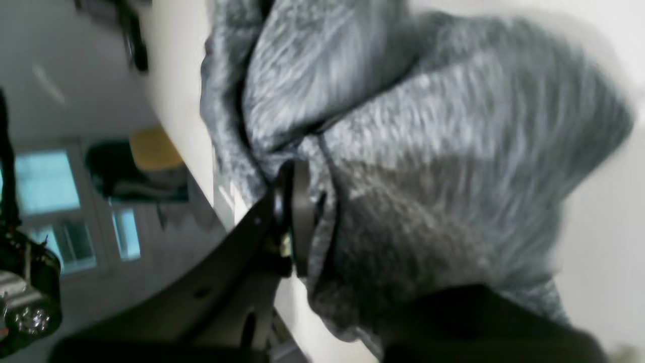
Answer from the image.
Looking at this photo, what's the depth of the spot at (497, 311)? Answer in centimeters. 5.0 centimeters or so.
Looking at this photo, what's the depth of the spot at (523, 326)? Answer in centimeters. 4.6 centimeters or so.
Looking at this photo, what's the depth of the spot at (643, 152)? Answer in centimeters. 8.4 centimeters or so.
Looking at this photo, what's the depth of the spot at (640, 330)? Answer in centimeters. 9.0 centimeters or so.
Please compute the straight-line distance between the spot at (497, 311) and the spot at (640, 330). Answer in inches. Roughly 3.5 inches in a straight line.
